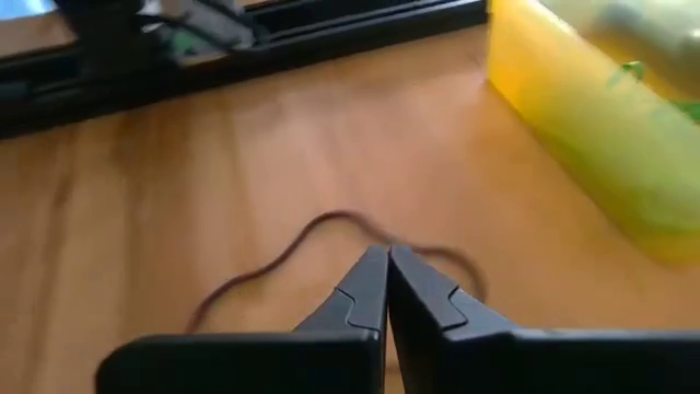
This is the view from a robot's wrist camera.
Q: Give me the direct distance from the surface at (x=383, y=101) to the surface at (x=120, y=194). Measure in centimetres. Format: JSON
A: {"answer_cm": 17.4}
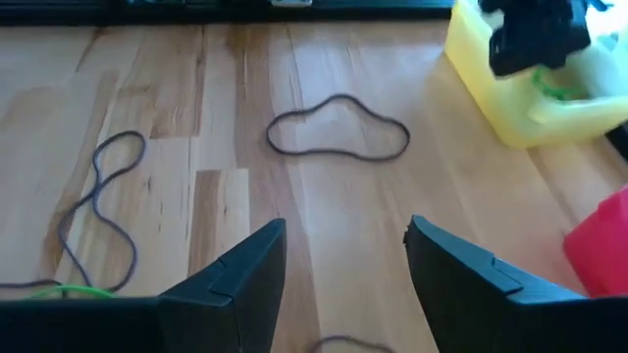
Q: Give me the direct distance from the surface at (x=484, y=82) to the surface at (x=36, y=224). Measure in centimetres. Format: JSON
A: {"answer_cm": 40.8}
